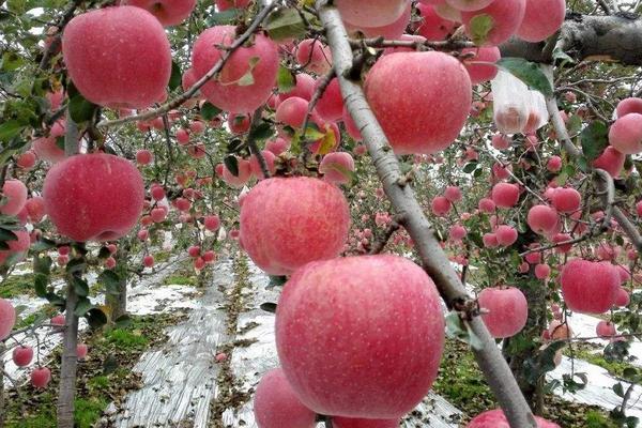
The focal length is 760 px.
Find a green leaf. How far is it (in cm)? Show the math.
Pixel: (528, 74)
Opposite edges: (502, 58), (552, 90)
Size in pixels = √((552 − 502)² + (90 − 58)²) = 59 px
True size ≈ 7.3 cm
Distance = focal length × true size / size in pixels = 760 × 7.3 / 59 = 94.0 cm
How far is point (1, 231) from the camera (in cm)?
131.8
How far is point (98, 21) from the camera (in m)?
0.987
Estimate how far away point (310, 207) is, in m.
0.862
